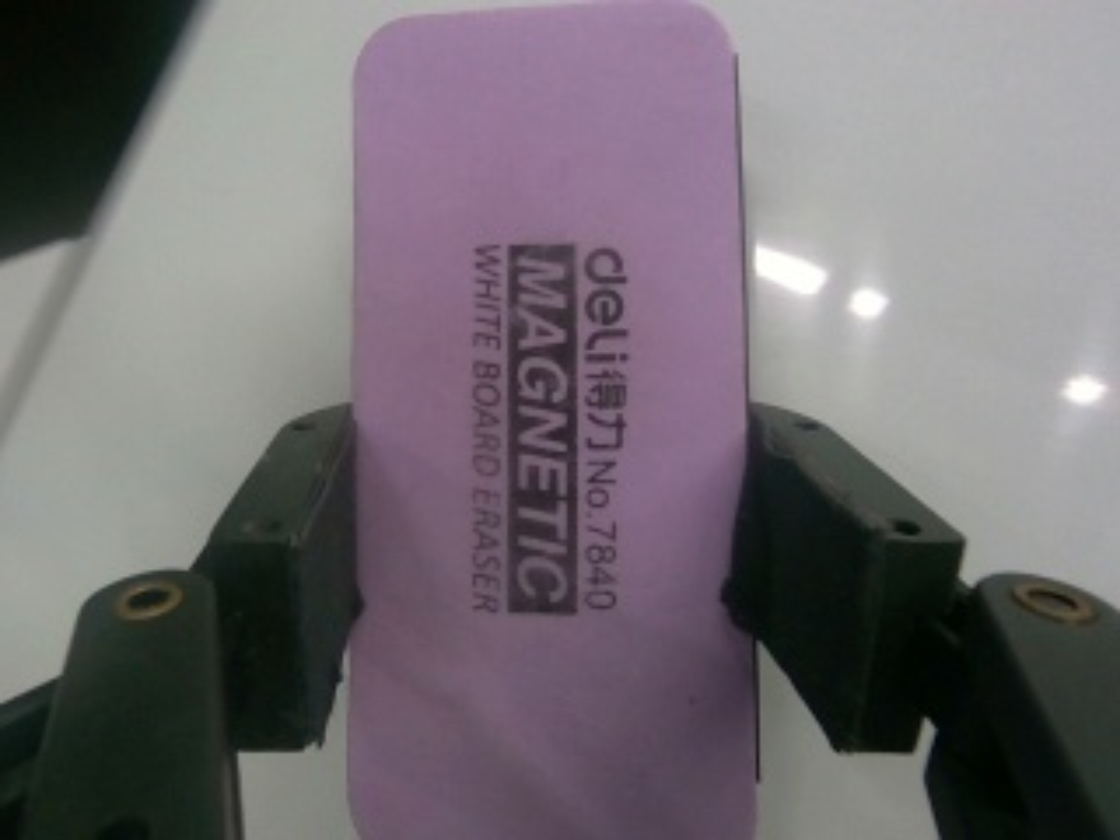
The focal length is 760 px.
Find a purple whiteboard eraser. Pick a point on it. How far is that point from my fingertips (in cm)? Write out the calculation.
Where the fingertips would meet: at (538, 463), depth ~ 11.2 cm
Purple whiteboard eraser: at (554, 656), depth ~ 8.8 cm
Ahead = object depth - fingertip depth = 8.8 - 11.2 = -2.4 cm
Right of the fingertips ~ 0.0 cm
Down from the fingertips ~ 2.1 cm
Distance = sqrt(ahead**2 + right**2 + down**2) = sqrt((-2.4)**2 + 0.0**2 + 2.1**2) = 3.2 cm
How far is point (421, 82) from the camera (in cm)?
8.8
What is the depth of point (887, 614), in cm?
6.5
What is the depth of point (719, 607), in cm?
8.7
